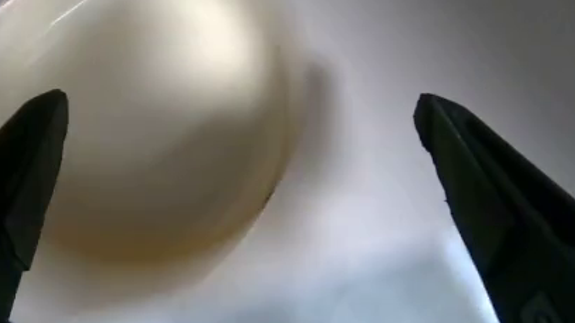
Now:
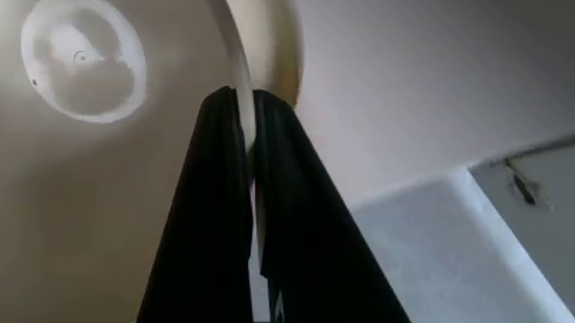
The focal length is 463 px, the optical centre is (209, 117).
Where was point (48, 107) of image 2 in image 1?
hidden
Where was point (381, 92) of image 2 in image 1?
[385, 152]
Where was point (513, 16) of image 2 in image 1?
[532, 80]
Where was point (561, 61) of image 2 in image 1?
out of view
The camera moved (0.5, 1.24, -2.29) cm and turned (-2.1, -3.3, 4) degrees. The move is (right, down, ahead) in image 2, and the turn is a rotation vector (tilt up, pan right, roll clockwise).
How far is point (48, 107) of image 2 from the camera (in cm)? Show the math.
Match in image 1: hidden, so can't triangulate
Depth ≈ 20.0 cm
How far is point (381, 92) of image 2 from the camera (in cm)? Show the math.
Match in image 1: (385, 152)
Lens distortion: small
With the camera's turn undone = (385, 152) rotated by (2.1, 3.3, -4) degrees = (417, 122)
Shift in x = 417 - 381 = 36 px
Pixels from centre = 417 - 209 = 208 px
Depth = (focal length * move right - pixels from centre * move ahead) / shift = (463 * 0.5 - 208 * (-2.29)) / 36 = (231.5 - (-476.32)) / 36 = 707.82 / 36 = 19.7 cm
